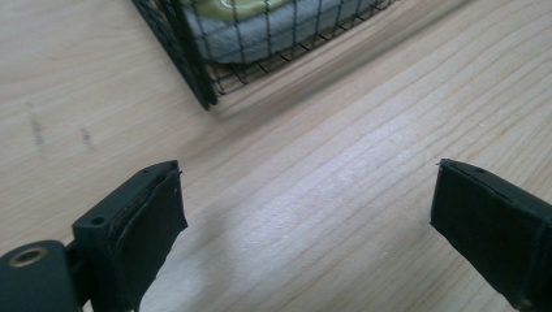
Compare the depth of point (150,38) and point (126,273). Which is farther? point (150,38)
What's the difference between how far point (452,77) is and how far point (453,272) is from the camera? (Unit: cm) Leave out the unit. 3.8
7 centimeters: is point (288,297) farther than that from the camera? yep
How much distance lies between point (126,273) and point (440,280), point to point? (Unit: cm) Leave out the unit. 11.1
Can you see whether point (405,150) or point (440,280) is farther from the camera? point (405,150)
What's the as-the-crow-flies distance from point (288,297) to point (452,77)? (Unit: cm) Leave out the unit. 13.7
